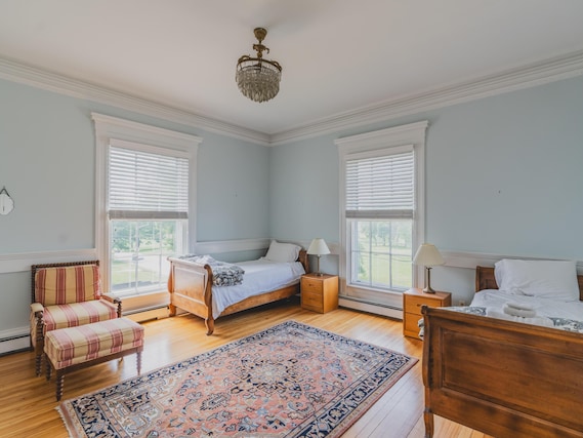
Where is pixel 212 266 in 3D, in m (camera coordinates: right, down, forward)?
(-0.99, 0.59, 3.94)

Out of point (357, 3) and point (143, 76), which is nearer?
point (357, 3)

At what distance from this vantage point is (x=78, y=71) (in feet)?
11.3

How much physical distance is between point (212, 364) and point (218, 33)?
298 centimetres

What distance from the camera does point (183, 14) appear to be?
96.8 inches

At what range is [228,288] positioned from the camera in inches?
154

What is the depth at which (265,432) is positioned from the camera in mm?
1993

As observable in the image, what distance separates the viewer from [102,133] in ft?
12.6

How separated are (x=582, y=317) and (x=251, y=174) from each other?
4.68 metres

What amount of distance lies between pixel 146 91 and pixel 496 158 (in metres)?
4.30

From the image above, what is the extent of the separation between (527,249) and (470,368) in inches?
82.4

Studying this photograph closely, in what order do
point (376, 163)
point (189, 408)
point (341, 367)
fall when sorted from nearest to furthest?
point (189, 408) → point (341, 367) → point (376, 163)

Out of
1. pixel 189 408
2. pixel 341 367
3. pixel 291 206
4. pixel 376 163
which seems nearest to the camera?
pixel 189 408

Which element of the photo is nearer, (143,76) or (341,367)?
(341,367)

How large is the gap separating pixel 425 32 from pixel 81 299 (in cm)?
429

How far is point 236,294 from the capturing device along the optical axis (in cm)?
399

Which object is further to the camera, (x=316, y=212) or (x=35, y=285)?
(x=316, y=212)

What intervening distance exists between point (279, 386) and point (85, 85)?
3862 mm

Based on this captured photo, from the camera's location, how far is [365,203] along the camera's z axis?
14.8 feet

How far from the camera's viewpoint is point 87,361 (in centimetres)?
254

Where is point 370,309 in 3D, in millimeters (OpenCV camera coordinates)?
(1147, 1303, 4419)

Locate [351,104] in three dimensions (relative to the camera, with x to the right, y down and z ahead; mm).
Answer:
(855, -1613, 4301)

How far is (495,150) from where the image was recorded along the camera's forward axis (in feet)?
11.2
